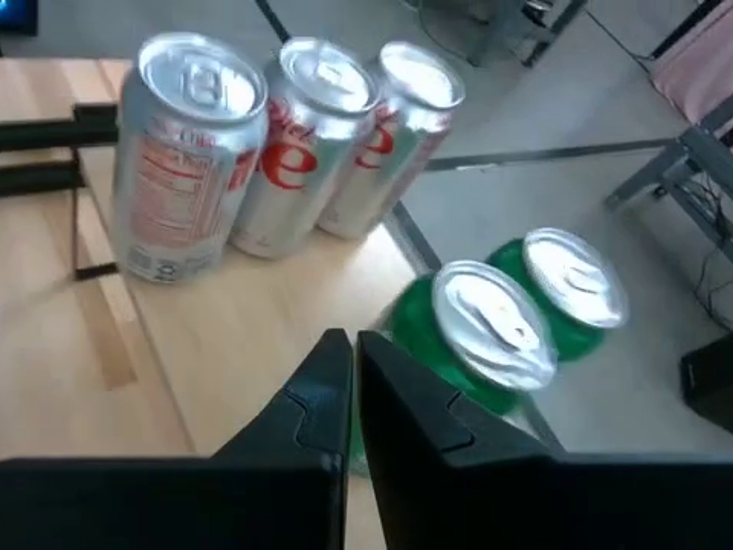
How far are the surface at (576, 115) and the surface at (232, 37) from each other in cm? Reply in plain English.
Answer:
Somewhere around 215 cm.
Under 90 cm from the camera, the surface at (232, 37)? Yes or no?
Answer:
No.
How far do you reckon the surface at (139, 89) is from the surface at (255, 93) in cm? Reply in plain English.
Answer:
~5 cm
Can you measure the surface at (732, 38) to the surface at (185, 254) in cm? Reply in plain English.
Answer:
Just about 442 cm.
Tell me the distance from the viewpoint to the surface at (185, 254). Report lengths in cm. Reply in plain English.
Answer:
The surface at (185, 254) sits about 25 cm away.
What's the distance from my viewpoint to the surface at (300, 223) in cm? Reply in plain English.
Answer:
Looks like 29 cm.
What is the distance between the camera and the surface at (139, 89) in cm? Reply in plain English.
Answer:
About 19 cm from the camera.
